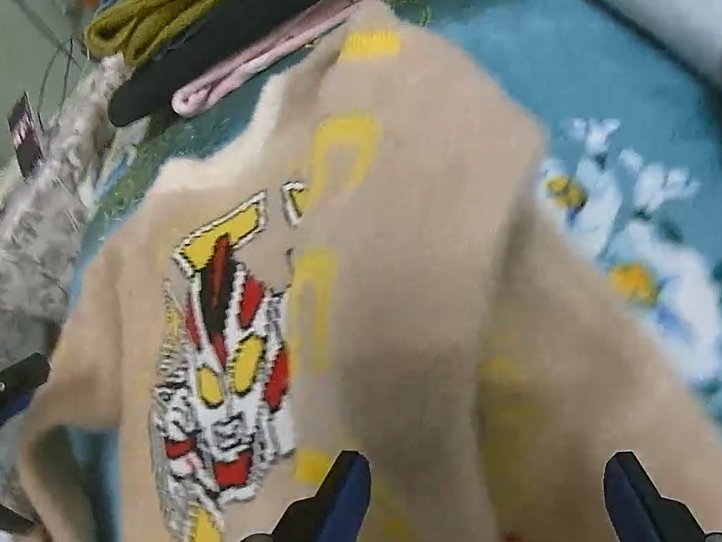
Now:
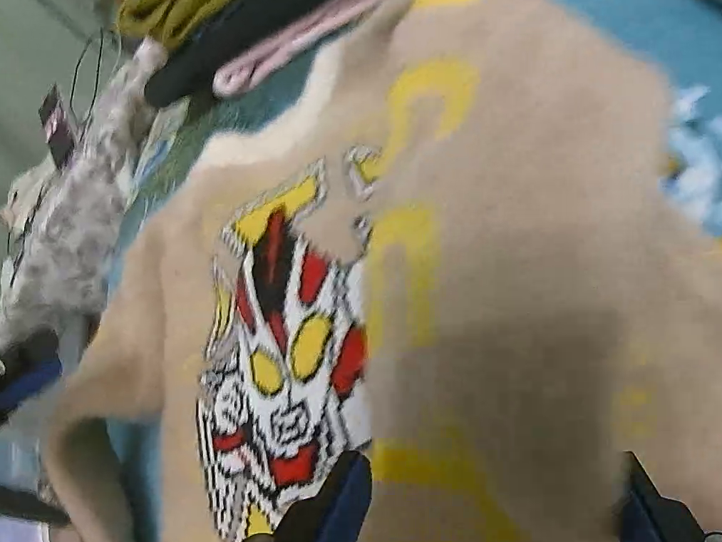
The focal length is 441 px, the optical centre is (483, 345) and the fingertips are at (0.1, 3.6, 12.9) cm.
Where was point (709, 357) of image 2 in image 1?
[589, 380]
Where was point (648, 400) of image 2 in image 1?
[523, 419]
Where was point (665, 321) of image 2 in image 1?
[550, 348]
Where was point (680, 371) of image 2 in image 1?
[560, 392]
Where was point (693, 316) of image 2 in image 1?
[577, 343]
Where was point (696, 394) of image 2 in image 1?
[574, 413]
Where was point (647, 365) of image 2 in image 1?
[525, 389]
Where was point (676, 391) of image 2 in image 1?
[554, 410]
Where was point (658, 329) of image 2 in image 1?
[541, 355]
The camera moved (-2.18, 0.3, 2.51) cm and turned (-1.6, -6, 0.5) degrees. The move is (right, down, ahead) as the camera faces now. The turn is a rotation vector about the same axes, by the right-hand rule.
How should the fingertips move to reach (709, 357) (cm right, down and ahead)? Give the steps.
In image 1: (589, 380)
Lens distortion: too large to triangulate
Estimated depth ~ 13.8 cm
Right of the camera ~ 7.8 cm
Down from the camera ~ 0.4 cm
From the fingertips = (right, down, depth) - fingertips = (7.8, 0.4, 13.8) - (0.1, 3.6, 12.9) = (7.7, -3.2, 0.9) cm
Between the fingers? no
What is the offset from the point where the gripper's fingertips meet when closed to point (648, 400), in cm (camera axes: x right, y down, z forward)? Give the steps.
In image 1: (523, 419)
Lens distortion: too large to triangulate
Estimated depth ~ 13.6 cm
Right of the camera ~ 5.4 cm
Down from the camera ~ 1.8 cm
From the fingertips = (right, down, depth) - fingertips = (5.4, 1.8, 13.6) - (0.1, 3.6, 12.9) = (5.3, -1.8, 0.7) cm
Between the fingers? no
